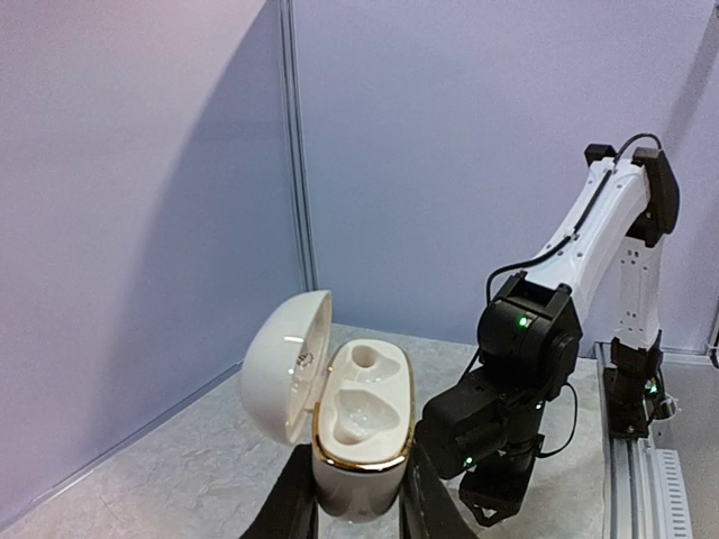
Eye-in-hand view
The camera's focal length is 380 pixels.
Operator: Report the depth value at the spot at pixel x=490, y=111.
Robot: approx. 70.4 centimeters
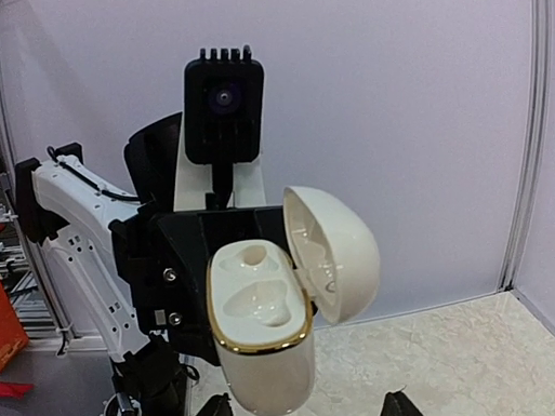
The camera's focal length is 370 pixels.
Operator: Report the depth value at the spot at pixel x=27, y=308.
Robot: approx. 78.8 centimeters
